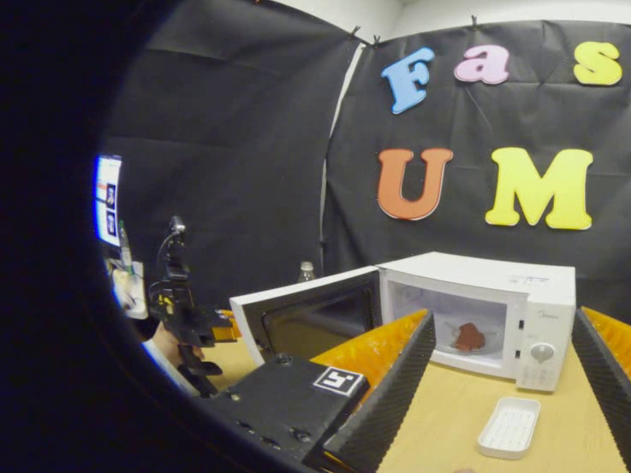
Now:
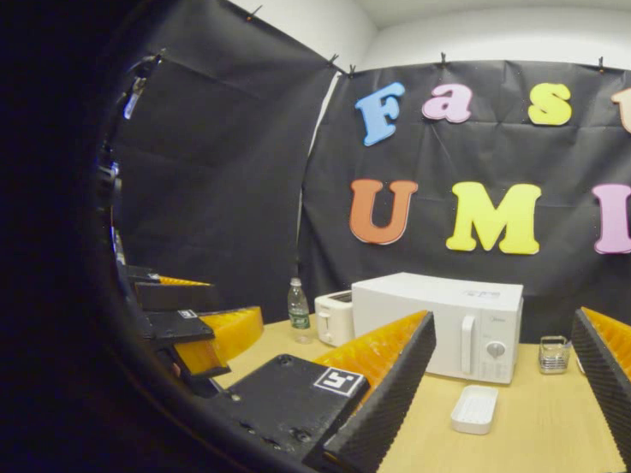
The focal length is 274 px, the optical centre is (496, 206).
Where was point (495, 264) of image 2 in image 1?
[541, 242]
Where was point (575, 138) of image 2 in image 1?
[628, 99]
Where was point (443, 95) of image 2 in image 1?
[477, 56]
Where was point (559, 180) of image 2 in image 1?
[613, 145]
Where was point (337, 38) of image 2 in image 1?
[358, 12]
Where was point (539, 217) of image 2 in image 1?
[591, 187]
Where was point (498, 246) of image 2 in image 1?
[545, 220]
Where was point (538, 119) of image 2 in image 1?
[585, 78]
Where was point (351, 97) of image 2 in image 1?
[376, 66]
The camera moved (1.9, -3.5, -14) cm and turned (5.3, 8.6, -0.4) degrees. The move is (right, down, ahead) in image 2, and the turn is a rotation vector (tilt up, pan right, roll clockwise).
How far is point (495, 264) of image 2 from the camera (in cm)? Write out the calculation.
Match in image 1: (541, 242)
Lens distortion: too large to triangulate
Depth ≈ 104.3 cm
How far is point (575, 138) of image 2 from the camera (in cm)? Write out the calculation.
Match in image 1: (628, 99)
Lens distortion: too large to triangulate
Depth ≈ 113.1 cm
